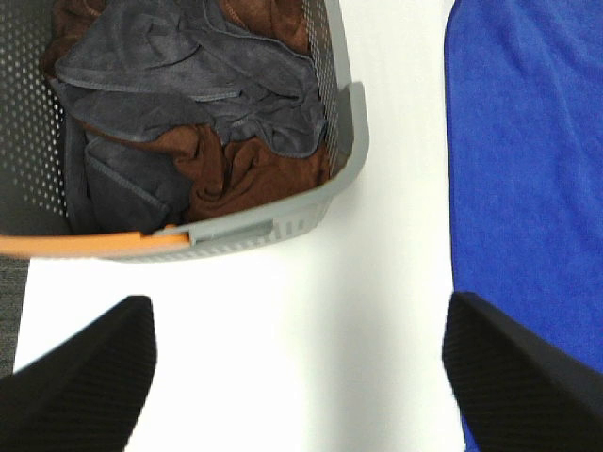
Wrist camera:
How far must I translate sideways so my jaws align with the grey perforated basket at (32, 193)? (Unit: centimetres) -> left: 19.8
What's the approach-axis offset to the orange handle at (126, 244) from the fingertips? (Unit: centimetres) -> 15.1
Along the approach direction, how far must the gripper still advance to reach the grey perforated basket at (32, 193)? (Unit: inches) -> 9.3
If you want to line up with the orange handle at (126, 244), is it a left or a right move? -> left
